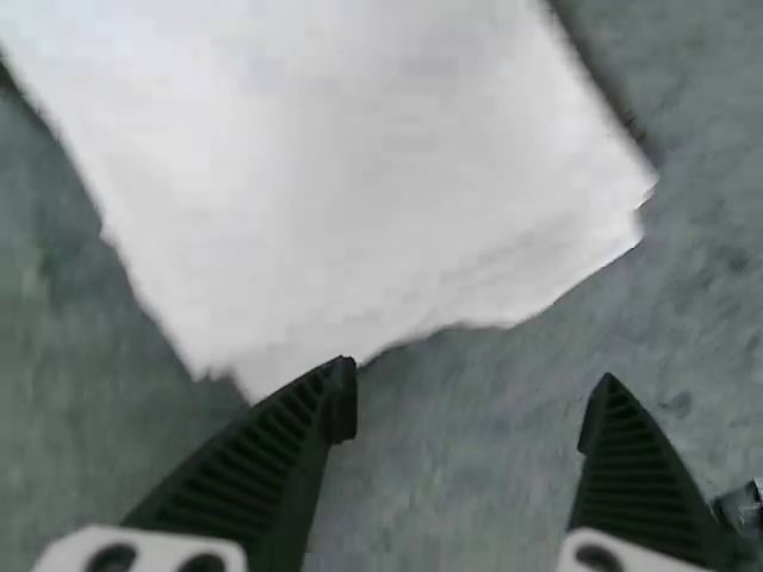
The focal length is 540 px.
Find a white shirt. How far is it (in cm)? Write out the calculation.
Pixel: (346, 166)
Edge pixels: (92, 200), (645, 200)
Apparent span = 645 - 92 = 553 px
Real span: about 22.9 cm
Depth = focal length * real span / apparent span = 540 * 22.9 / 553 = 22.4 cm
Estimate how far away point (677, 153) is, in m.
0.238
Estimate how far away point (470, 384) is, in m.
0.234
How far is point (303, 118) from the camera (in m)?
0.216
